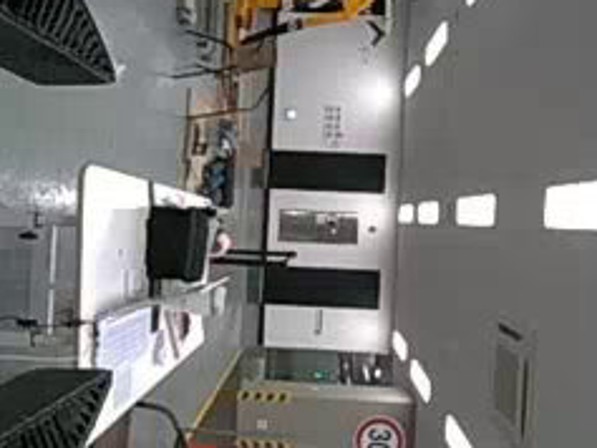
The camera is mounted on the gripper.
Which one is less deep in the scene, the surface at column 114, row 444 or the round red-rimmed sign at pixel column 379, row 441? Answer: Looks like the surface at column 114, row 444.
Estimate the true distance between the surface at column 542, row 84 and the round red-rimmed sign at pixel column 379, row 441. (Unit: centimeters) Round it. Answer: Estimated: 340 cm.
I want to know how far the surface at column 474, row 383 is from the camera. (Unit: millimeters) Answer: The surface at column 474, row 383 sits about 4985 mm away.
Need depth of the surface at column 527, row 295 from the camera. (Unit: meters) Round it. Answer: 3.89 m from the camera.
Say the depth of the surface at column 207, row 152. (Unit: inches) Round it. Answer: Roughly 203 in from the viewpoint.
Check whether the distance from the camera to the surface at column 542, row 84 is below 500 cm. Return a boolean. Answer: true
